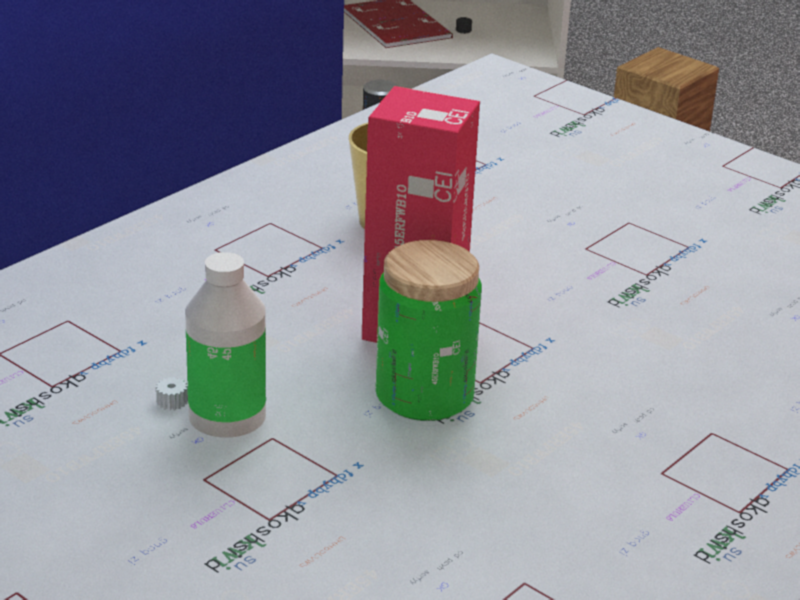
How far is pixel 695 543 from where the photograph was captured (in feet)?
4.053

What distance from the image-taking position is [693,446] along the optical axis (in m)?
1.341

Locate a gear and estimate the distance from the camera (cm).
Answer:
(171, 393), 134.9 cm

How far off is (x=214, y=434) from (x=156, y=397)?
69 mm

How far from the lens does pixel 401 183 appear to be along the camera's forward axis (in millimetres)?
1366

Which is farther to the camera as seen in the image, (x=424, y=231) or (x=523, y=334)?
(x=523, y=334)

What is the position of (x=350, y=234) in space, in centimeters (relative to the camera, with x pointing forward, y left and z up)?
(162.1, 4.9, 6.4)

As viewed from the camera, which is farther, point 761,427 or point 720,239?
point 720,239

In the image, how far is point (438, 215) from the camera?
1370mm

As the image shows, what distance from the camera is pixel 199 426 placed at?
4.363 feet

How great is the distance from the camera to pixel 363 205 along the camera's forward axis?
1.612 m

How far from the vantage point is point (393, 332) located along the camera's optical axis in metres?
1.319

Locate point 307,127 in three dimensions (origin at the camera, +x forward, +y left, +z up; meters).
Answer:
(2.214, 0.124, 0.231)

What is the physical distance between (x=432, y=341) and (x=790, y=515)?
0.307 m

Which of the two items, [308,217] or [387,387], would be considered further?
[308,217]

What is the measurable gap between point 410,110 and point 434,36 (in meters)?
1.778

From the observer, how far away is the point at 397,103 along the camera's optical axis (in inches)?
53.90

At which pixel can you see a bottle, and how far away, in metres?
(226, 351), 1.284 metres

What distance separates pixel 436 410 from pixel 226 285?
20.5 centimetres
